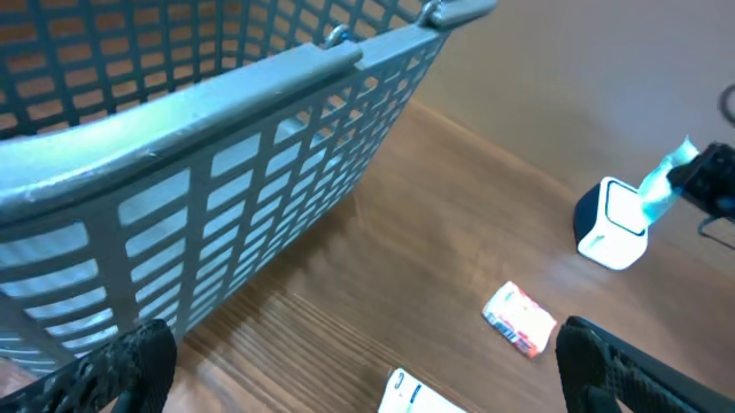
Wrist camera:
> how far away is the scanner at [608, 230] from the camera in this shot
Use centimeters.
around 55.3 cm
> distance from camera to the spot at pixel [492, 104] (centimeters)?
around 68.2 cm
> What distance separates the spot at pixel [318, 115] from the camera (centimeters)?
around 17.9 cm
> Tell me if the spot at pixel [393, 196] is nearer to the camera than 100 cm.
yes
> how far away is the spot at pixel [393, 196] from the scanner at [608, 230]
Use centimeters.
around 32.8 cm
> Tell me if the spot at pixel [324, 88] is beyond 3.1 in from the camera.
yes
